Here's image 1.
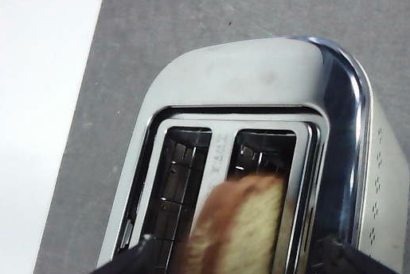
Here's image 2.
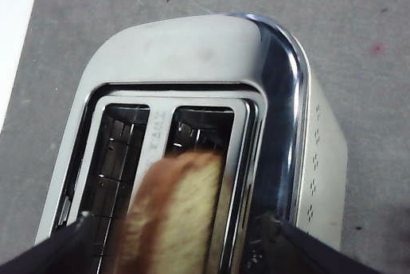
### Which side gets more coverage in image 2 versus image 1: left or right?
right

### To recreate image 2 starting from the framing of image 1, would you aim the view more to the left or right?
right

